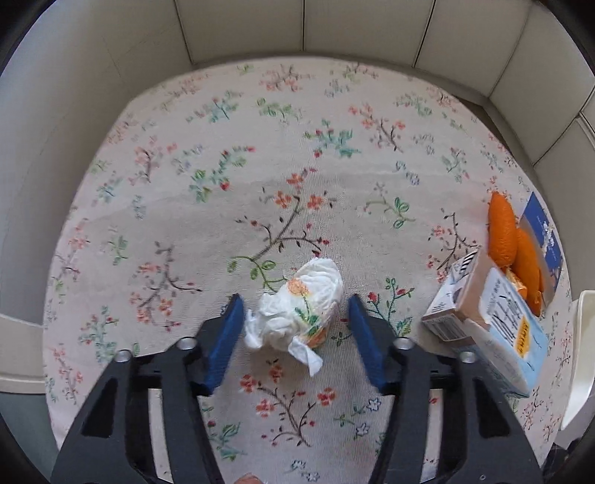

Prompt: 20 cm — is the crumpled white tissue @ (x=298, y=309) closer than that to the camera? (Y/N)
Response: Y.

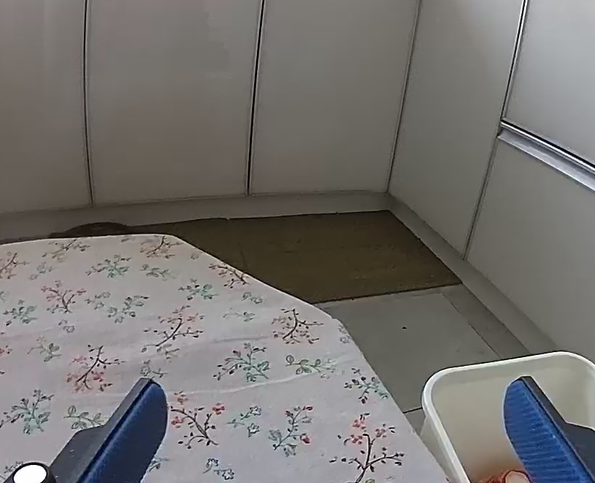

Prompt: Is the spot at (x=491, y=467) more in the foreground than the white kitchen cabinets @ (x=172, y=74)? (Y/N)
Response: Y.

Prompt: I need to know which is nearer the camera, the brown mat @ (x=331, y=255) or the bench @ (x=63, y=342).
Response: The bench.

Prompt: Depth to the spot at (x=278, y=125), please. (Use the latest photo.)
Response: 108.2 cm.

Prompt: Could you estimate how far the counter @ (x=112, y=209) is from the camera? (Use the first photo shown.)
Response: 14.4 cm.

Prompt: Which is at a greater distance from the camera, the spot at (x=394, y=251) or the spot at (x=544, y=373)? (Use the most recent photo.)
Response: The spot at (x=394, y=251).

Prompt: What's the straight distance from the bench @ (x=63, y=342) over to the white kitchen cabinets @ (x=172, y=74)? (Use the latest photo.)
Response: 74.0 cm.

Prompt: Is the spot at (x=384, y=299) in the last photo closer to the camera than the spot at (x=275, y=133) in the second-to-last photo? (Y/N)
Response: N.

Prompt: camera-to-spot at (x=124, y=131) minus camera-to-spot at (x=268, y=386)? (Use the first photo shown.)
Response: 7.5 cm.

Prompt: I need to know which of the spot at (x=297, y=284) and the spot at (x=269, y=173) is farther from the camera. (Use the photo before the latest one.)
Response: The spot at (x=269, y=173).

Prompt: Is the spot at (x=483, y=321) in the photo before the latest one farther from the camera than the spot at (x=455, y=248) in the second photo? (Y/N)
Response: N.

